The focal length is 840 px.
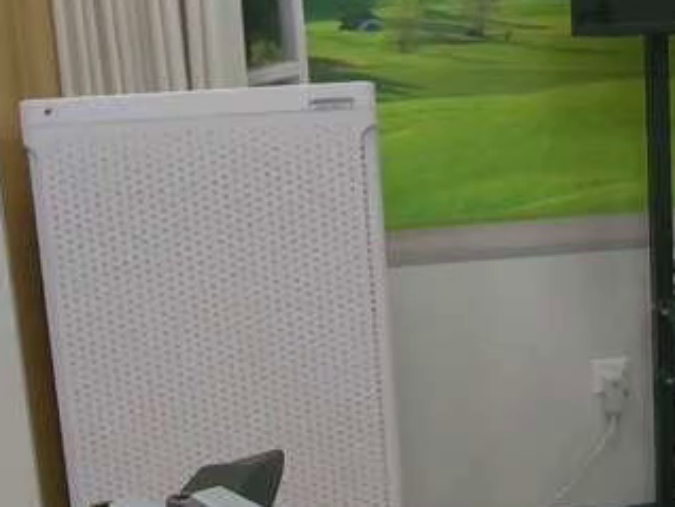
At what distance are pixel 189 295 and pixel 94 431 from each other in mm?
280

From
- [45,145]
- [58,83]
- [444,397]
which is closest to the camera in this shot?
[45,145]

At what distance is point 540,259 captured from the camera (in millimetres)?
1890

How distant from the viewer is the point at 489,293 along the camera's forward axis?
1.905 meters

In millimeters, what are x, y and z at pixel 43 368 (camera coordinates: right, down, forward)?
(-499, 198, 1494)

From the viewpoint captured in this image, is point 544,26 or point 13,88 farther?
point 544,26

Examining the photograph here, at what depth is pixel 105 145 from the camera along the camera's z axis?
137.2 centimetres

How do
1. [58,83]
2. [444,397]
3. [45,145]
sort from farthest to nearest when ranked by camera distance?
[444,397] → [58,83] → [45,145]

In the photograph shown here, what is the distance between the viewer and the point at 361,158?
4.465 ft

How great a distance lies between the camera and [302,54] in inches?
73.26

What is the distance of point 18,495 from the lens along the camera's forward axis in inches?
57.97

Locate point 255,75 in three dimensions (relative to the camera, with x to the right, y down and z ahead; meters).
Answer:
(-0.173, -0.389, 1.867)

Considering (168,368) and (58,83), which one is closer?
(168,368)

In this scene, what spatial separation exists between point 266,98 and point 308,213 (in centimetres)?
19.4

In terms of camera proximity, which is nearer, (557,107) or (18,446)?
(18,446)

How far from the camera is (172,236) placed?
54.48 inches

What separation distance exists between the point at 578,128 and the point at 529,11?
0.281 m

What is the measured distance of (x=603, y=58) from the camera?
1.829 metres

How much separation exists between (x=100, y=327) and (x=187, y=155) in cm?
31.4

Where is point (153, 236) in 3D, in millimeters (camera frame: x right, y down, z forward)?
(-290, -27, 1385)

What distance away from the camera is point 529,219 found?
1.880 meters

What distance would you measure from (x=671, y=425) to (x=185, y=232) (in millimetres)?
1140

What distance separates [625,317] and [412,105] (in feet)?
2.290
